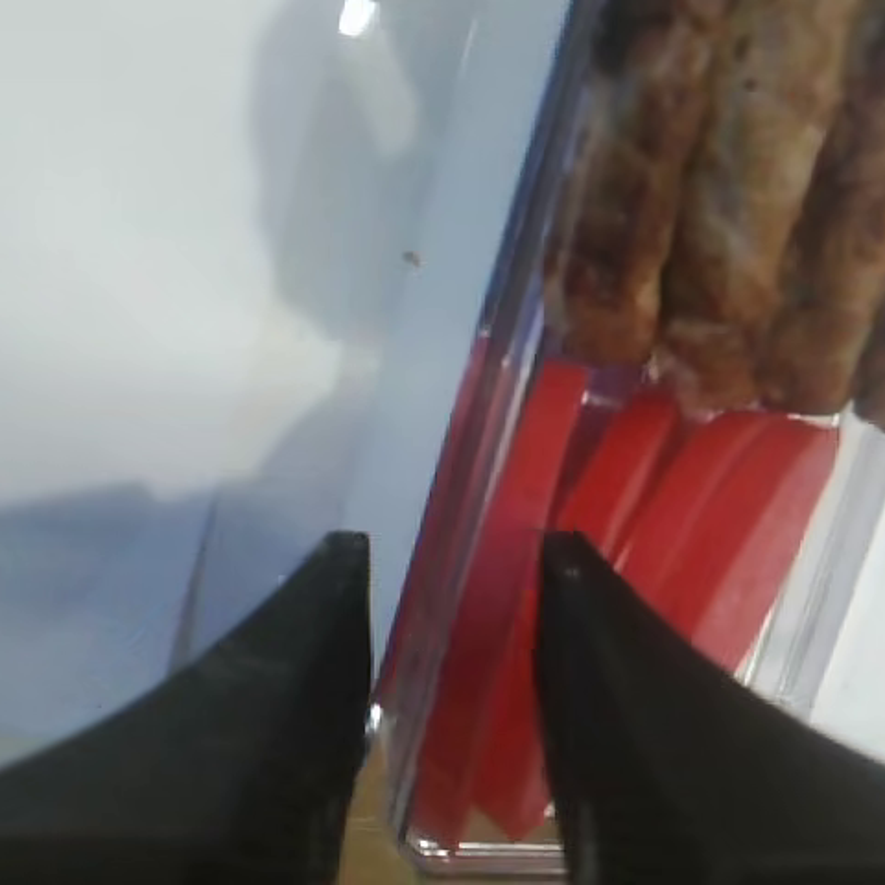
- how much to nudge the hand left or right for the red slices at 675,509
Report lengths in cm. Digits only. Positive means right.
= 3.5
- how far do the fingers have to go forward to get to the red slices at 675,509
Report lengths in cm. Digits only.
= 2.4
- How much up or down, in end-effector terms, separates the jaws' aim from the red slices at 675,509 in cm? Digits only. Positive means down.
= -0.1
